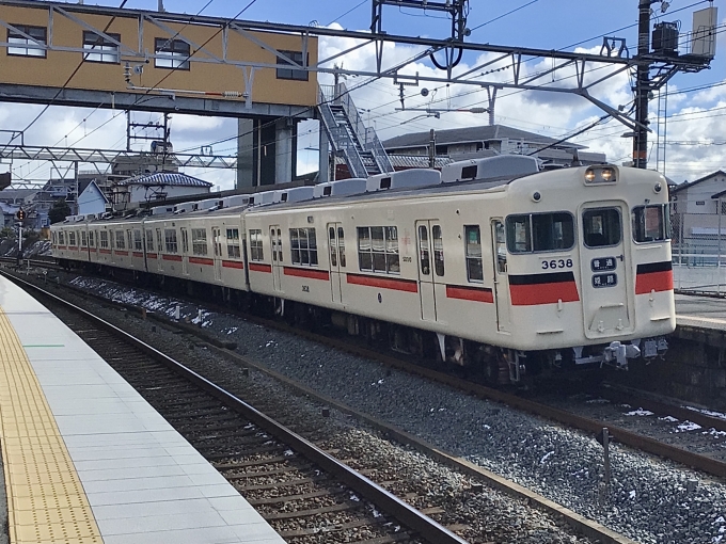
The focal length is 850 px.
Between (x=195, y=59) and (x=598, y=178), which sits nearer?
(x=598, y=178)

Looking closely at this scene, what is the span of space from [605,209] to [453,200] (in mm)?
1831

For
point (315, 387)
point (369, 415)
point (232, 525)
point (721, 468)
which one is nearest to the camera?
point (232, 525)

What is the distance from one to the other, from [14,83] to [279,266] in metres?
15.1

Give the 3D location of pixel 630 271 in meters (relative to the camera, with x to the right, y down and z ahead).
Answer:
(3.12, -0.01, 9.88)

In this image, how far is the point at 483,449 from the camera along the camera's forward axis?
8.29 metres

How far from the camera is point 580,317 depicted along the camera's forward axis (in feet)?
31.6

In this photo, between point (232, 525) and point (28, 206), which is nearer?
point (232, 525)

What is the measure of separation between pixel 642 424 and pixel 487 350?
7.34 feet

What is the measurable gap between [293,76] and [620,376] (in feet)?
70.7

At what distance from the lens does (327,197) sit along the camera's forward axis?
1513cm

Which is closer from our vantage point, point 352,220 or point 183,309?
point 352,220

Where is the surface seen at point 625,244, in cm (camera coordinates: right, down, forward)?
(306, -32, 990)

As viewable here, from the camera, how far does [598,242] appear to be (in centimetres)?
979

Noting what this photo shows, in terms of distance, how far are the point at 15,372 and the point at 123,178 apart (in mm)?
40504

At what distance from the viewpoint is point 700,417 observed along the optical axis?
8.81 m

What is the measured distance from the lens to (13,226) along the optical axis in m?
76.9

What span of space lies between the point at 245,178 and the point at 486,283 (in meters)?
26.8

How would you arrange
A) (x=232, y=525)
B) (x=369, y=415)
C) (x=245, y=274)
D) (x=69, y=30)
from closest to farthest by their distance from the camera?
(x=232, y=525), (x=369, y=415), (x=245, y=274), (x=69, y=30)

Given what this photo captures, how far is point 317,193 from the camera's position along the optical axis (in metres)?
16.5

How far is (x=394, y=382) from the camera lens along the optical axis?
37.6 feet

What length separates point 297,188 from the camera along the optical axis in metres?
17.5

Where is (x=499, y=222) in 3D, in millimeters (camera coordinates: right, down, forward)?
(1548, -565, 9633)
